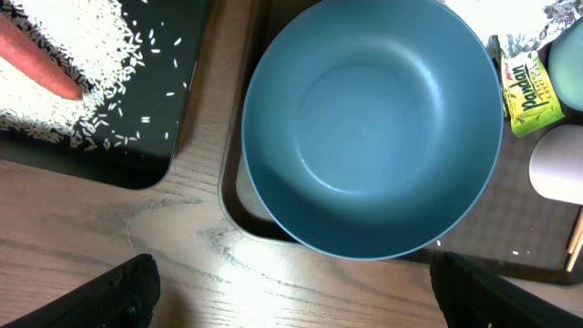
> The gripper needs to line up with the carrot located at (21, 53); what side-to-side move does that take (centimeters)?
Left by 19.2cm.
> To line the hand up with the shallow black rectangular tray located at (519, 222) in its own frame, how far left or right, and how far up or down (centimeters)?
Right by 23.4cm, then down by 11.5cm.
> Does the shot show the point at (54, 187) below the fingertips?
No.
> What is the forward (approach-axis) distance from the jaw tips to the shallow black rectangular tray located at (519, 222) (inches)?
6.9in.
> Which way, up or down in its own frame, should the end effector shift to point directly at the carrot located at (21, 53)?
Up.
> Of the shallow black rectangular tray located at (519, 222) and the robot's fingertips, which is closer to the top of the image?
The shallow black rectangular tray located at (519, 222).
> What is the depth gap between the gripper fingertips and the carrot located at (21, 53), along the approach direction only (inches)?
5.9in.
